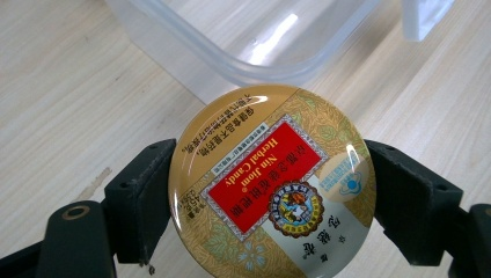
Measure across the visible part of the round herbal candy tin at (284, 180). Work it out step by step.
Actual span ≈ 6.6 cm
Opposite edges: (169, 180), (374, 180)
Apparent span = 374 - 169 = 205 px
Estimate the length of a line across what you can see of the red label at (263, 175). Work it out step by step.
Actual span ≈ 3.3 cm
Opposite edges: (225, 213), (302, 139)
Apparent span = √((302 - 225)² + (213 - 139)²) = 107 px
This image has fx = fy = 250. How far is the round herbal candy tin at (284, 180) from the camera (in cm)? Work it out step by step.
Distance = focal length × actual span / apparent span = 250 × 6.6 / 205 = 8.0 cm
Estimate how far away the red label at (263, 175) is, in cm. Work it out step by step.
Distance = focal length × actual span / apparent span = 250 × 3.3 / 107 = 7.7 cm
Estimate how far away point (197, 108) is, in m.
0.21
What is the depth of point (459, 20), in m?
0.25
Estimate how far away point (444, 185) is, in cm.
6.6
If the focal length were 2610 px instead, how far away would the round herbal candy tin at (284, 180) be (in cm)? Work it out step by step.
Distance = focal length × actual span / apparent span = 2610 × 6.6 / 205 = 84.0 cm
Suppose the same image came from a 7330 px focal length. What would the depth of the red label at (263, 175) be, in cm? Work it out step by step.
Distance = focal length × actual span / apparent span = 7330 × 3.3 / 107 = 226.1 cm
